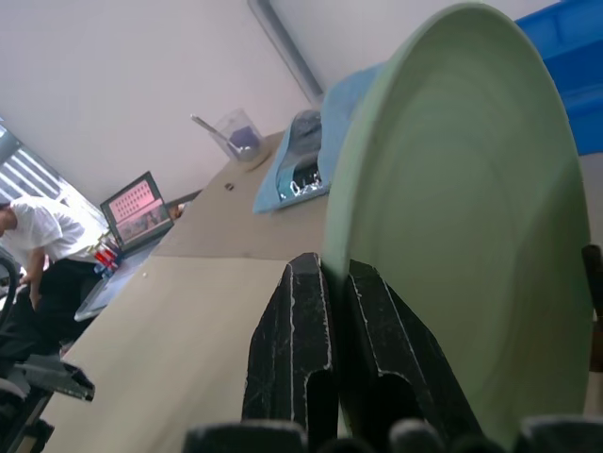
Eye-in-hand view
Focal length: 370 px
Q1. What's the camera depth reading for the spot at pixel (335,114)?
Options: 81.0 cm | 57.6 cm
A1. 57.6 cm

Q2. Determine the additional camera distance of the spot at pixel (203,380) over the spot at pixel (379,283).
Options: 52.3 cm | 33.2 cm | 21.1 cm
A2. 33.2 cm

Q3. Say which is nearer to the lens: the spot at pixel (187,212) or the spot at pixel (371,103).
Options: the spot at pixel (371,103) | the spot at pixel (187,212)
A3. the spot at pixel (371,103)

